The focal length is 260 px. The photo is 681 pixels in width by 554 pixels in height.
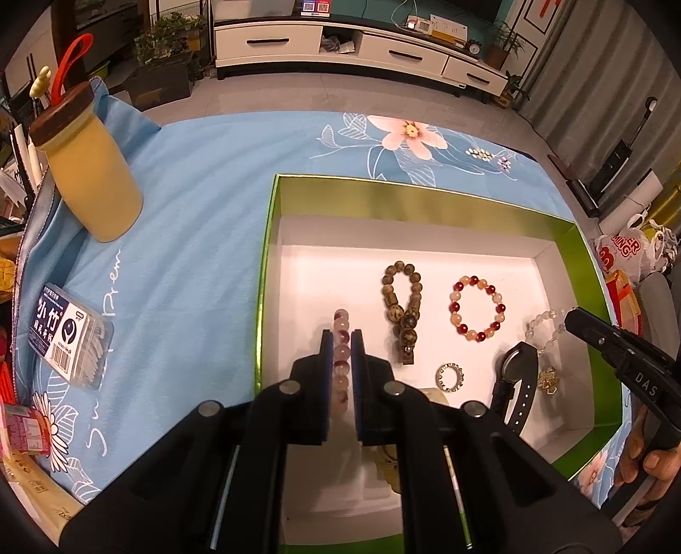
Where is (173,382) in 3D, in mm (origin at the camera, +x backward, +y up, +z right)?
(-135, -74, -110)

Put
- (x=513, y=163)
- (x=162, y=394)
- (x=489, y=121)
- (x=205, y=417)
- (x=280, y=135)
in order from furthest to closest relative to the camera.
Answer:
(x=489, y=121) → (x=513, y=163) → (x=280, y=135) → (x=162, y=394) → (x=205, y=417)

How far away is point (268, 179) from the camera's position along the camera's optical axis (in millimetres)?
223

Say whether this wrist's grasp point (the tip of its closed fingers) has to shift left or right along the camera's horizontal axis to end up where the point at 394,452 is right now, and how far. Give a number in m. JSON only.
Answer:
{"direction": "right", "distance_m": 0.031}

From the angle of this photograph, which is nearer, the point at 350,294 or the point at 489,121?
the point at 350,294

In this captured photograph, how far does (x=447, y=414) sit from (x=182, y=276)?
0.609 feet

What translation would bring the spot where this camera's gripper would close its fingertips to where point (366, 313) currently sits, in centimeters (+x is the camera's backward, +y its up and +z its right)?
(-5.0, 0.5, 1.8)

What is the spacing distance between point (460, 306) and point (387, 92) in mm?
1572

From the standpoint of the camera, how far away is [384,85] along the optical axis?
1335mm

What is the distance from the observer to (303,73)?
1256mm

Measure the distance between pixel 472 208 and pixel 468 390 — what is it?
0.437ft

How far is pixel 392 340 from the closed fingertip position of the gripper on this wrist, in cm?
5.8

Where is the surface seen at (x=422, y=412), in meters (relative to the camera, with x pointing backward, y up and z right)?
(-0.064, -0.041, 0.023)

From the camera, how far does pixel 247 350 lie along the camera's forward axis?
155 mm

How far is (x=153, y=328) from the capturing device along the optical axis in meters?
0.15

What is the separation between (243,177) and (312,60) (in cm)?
148.1

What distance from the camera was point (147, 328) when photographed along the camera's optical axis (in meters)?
0.15

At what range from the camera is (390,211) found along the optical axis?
16.4 cm

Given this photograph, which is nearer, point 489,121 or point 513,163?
point 513,163

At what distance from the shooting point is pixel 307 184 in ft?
0.45

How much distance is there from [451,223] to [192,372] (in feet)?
0.68

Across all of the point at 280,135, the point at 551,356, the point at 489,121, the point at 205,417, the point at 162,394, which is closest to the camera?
the point at 205,417

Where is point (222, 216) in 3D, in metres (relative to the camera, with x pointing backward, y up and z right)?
(-0.198, 0.044, -0.097)

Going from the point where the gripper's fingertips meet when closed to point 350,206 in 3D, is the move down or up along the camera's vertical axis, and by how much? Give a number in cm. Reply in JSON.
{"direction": "up", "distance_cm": 7.4}

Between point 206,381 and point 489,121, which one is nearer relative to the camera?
point 206,381

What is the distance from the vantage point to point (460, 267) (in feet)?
0.69

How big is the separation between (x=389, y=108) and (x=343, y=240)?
53.04 inches
